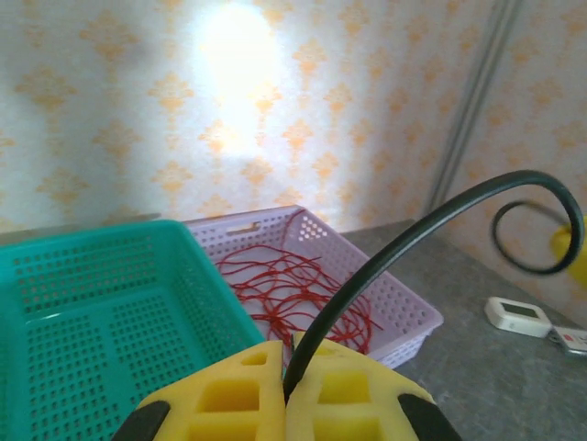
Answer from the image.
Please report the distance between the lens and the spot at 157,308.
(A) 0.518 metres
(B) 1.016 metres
A
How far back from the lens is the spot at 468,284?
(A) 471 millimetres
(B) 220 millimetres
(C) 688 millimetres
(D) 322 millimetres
C
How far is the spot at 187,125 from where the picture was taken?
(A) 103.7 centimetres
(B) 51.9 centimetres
B
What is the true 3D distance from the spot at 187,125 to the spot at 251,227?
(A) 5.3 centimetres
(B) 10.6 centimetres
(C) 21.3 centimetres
C
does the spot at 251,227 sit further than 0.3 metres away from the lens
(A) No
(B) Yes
B
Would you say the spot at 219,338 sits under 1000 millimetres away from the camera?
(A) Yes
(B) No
A
